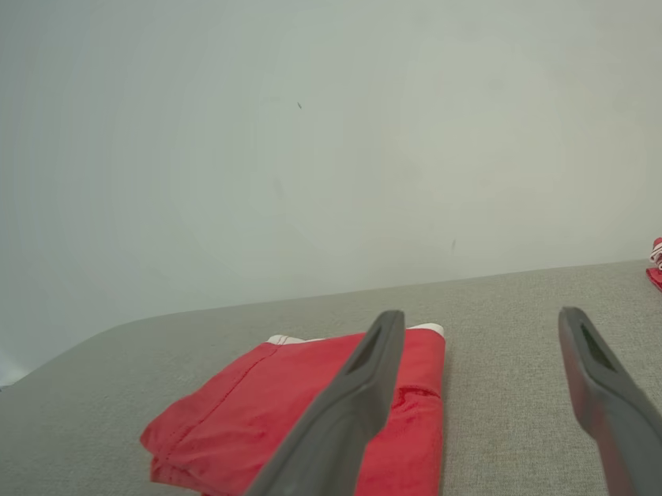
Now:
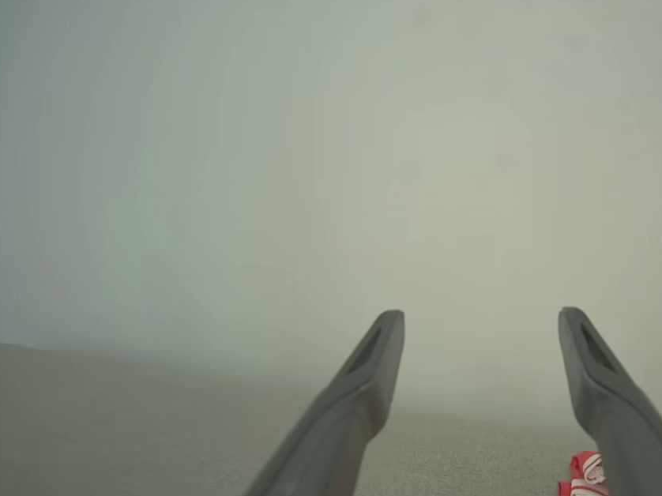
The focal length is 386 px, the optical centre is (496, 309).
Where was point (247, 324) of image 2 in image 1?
[353, 248]
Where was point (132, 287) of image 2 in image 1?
[254, 242]
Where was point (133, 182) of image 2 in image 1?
[237, 149]
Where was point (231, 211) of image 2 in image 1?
[321, 150]
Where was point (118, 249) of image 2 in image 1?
[236, 211]
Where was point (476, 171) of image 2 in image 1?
[517, 53]
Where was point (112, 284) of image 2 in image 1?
[237, 244]
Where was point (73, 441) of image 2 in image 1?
[274, 323]
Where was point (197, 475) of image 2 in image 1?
[376, 317]
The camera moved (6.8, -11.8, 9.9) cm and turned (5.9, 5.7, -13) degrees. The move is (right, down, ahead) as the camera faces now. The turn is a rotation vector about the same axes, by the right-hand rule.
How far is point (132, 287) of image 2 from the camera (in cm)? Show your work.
Match in image 1: (254, 242)
Lens distortion: too large to triangulate
Depth ≈ 53.5 cm
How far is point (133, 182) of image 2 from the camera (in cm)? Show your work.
Match in image 1: (237, 149)
Lens distortion: too large to triangulate
Depth ≈ 48.2 cm
